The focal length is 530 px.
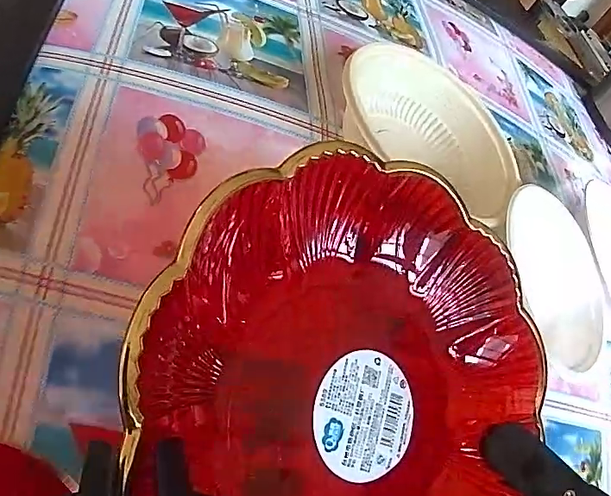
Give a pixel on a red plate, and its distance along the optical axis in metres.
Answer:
(331, 373), 0.171 metres

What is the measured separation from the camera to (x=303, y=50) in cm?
39.5

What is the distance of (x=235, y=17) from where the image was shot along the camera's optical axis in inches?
14.93

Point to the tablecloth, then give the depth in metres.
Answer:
(210, 36), 0.353 metres

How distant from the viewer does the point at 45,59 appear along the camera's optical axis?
279mm

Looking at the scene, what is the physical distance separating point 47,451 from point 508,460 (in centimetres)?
18.0

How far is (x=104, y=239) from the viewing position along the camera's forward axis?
0.789 feet

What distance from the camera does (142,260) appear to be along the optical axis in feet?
0.80

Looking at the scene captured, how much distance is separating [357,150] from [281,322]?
0.06m

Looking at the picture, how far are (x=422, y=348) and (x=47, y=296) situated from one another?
0.522 ft

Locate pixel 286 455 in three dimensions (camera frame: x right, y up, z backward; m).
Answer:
(-0.003, -0.062, -0.154)

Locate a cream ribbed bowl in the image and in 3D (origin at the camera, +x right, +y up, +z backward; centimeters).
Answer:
[427,130], at (9.8, 9.0, -40.1)

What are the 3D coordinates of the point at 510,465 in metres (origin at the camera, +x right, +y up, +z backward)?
(0.081, -0.074, -0.176)

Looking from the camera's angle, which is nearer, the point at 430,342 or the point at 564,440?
the point at 430,342

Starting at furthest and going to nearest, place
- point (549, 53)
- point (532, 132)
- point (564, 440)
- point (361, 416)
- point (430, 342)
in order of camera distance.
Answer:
1. point (549, 53)
2. point (532, 132)
3. point (564, 440)
4. point (430, 342)
5. point (361, 416)

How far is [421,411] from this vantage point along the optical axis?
18.8 centimetres

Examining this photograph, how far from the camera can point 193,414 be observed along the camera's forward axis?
0.14 m

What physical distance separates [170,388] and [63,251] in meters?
0.13

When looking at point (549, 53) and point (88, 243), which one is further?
point (549, 53)

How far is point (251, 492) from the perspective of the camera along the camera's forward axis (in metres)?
0.14
